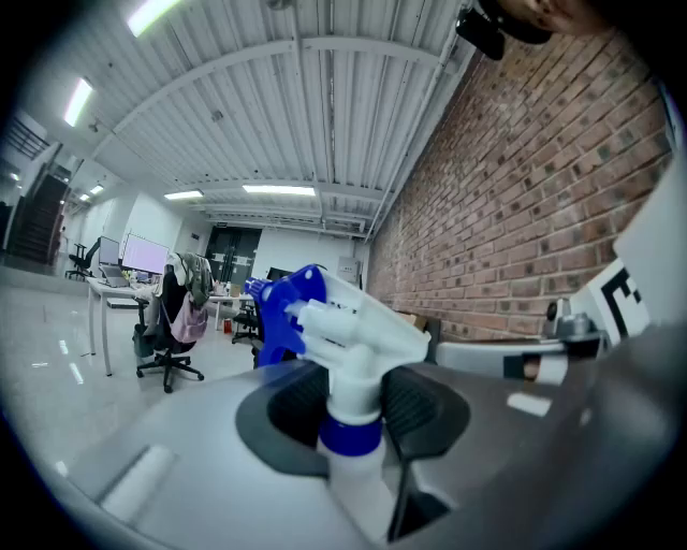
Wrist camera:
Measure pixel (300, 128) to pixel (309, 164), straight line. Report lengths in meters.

Roughly 0.62 meters.

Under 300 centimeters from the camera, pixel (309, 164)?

Yes.

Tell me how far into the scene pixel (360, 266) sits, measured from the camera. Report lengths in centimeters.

Roughly 372 centimeters.

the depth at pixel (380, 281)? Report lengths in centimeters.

Roughly 233 centimeters.

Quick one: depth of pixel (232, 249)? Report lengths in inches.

Roughly 139 inches.

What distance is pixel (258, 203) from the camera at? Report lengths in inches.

Roughly 122 inches.

